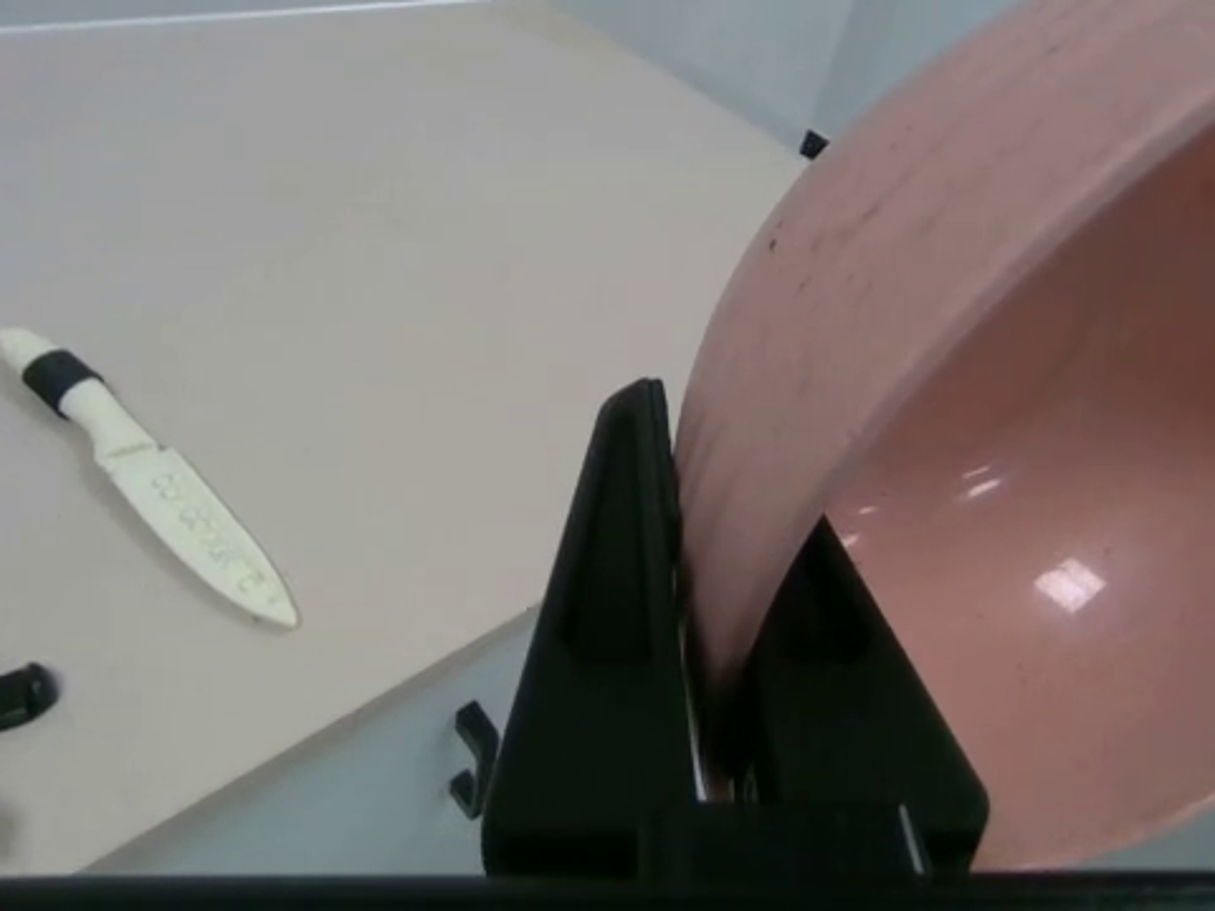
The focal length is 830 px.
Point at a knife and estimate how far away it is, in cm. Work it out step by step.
Location: (158, 482)
Opposite edges: (126, 496), (176, 453)
Span in pixels = √((176 − 126)² + (496 − 453)²) = 66 px
Real span ≈ 2.4 cm
Depth = focal length × real span / span in pixels = 830 × 2.4 / 66 = 30.2 cm
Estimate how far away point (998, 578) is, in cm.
14.6
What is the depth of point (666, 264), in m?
0.534
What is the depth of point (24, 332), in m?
0.357
